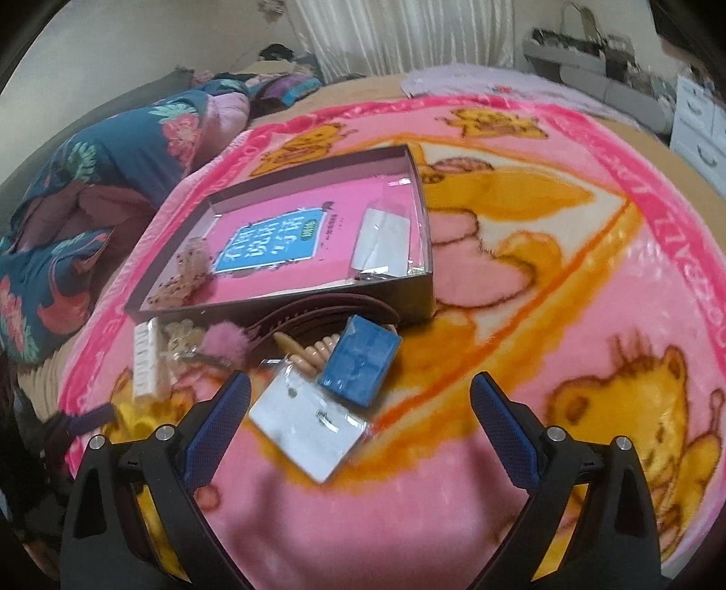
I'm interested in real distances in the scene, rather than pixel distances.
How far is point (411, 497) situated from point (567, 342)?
130mm

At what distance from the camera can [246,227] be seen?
0.320m

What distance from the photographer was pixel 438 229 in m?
0.238

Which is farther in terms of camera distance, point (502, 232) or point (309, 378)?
point (502, 232)

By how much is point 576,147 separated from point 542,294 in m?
0.353

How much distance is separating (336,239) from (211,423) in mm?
202

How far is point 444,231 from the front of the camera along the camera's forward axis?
23.5 centimetres

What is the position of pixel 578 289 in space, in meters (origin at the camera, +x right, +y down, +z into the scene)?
(0.161, -0.006, 0.159)

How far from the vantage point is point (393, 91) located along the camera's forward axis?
30.48 inches

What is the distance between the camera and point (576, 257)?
0.177 meters

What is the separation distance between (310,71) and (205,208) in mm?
2247

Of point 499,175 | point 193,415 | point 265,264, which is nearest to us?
point 193,415

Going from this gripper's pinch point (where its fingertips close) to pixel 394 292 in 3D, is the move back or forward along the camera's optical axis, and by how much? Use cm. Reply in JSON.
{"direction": "forward", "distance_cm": 3.0}

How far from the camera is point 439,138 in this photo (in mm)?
380

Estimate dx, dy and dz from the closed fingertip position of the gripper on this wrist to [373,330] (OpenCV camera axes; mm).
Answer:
(6, -20, 14)

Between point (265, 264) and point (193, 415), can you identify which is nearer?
point (193, 415)

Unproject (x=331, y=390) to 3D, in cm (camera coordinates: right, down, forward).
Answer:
(-1.5, 4.8, 13.9)

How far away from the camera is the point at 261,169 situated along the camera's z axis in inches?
18.08

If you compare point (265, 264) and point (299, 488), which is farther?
point (265, 264)

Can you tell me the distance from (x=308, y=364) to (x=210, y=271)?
18.7 cm

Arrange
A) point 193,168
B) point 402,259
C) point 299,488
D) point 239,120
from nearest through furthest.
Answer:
point 299,488 → point 402,259 → point 193,168 → point 239,120

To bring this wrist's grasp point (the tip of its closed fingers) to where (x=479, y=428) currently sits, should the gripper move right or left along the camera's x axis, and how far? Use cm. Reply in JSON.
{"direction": "right", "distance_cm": 6.1}

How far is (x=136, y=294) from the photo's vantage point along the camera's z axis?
0.236 metres

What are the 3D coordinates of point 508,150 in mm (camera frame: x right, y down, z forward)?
(212, -211, 317)

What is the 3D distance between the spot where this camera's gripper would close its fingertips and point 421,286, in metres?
0.061

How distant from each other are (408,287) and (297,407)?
0.300 feet

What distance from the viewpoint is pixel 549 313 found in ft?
0.512
